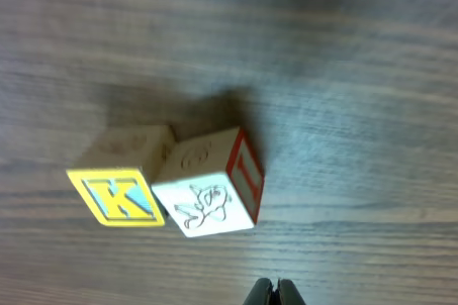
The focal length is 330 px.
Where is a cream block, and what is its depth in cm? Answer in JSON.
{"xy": [118, 188], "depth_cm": 12.0}
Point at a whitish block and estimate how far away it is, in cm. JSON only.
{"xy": [209, 198], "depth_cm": 11.9}
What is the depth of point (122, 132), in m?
0.14
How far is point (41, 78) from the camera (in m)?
0.13
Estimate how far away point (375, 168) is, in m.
0.14
